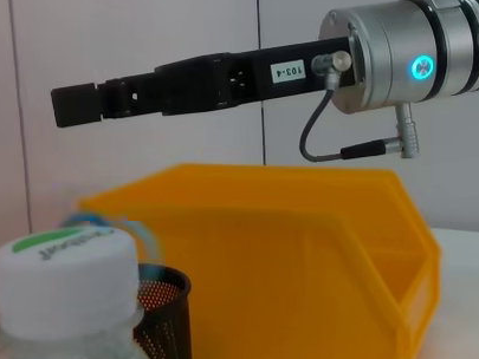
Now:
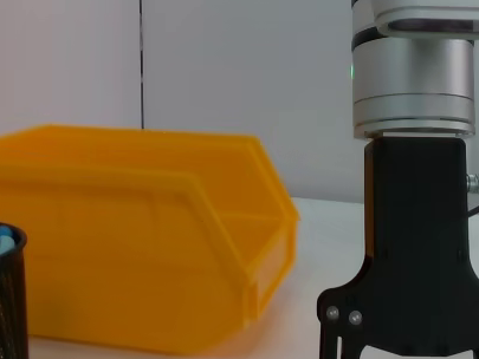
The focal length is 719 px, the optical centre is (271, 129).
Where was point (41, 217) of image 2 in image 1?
[192, 257]
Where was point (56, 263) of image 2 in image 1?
[206, 302]
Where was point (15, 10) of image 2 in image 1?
[149, 52]
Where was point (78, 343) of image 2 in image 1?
out of view
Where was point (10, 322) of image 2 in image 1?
out of view
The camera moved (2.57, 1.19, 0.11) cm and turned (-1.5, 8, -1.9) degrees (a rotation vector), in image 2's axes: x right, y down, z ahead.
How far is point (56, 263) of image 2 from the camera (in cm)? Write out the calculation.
In image 1: (206, 302)
Lens distortion: small
Corrected for the turn = (206, 302) rotated by (1.5, -8, 1.9) degrees = (98, 282)
Shift in x = 98 - 56 = 42 px
Pixels from centre = 98 - 271 = -173 px
Depth = (focal length × move right - pixels from centre × move ahead) / shift = (719 × 2.57 - (-173) × 0.11) / 42 = (1847.83 - (-19.03)) / 42 = 1866.86 / 42 = 44.4 cm
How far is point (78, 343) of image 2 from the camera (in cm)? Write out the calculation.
In image 1: out of view, so can't triangulate
Depth by eye ≈ 46.4 cm
